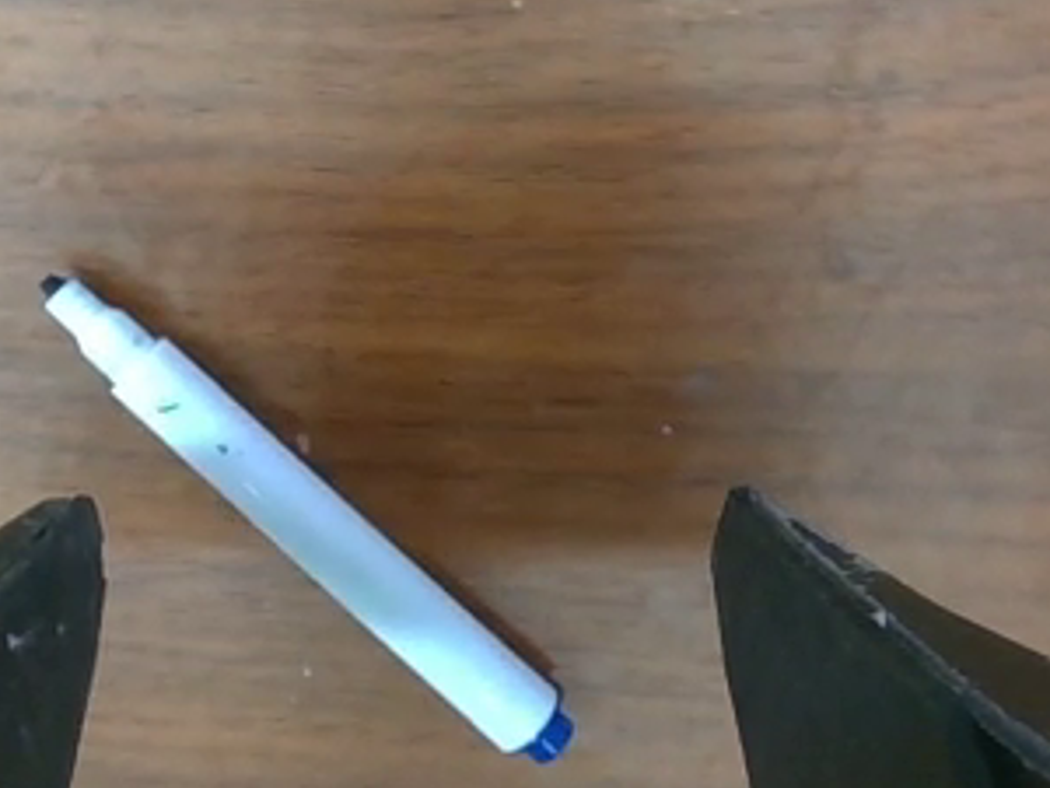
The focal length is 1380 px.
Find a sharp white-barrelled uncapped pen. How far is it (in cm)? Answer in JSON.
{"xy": [323, 523], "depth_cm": 16.7}
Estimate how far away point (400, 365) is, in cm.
16.6
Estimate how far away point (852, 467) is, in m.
0.169
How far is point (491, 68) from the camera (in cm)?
15.6
